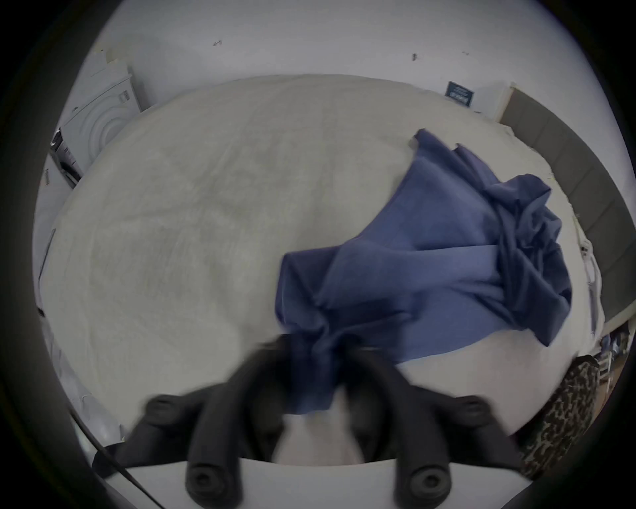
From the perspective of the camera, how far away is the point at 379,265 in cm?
13.6

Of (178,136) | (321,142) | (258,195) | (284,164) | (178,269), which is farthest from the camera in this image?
(178,136)

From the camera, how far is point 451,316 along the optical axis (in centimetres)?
13.6

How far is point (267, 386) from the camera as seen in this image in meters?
0.079

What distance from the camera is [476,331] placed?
130mm

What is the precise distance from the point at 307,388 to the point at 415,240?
0.539ft

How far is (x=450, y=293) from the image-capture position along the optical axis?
144 mm

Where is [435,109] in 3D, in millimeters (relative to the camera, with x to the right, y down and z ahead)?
(343, -429, 368)

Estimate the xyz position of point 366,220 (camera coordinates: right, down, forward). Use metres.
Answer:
(0.042, -0.030, 0.157)

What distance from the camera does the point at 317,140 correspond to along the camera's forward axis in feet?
0.705

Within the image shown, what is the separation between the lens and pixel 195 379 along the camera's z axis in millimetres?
92

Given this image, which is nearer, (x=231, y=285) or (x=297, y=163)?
(x=231, y=285)

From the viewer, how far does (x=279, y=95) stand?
0.324 meters

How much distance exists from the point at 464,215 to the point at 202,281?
0.907ft

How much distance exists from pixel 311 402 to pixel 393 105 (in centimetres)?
52.9

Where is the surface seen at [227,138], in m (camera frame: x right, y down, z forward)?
(-0.136, -0.174, 0.223)

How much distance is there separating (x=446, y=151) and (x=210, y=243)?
13.71 inches

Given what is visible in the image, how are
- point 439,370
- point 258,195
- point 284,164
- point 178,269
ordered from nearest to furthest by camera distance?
point 439,370 < point 178,269 < point 258,195 < point 284,164

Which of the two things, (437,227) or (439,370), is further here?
(437,227)

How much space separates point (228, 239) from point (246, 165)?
100 mm

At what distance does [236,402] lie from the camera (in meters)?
0.056

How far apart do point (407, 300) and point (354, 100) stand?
40.8 cm

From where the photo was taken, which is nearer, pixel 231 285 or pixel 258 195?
pixel 231 285
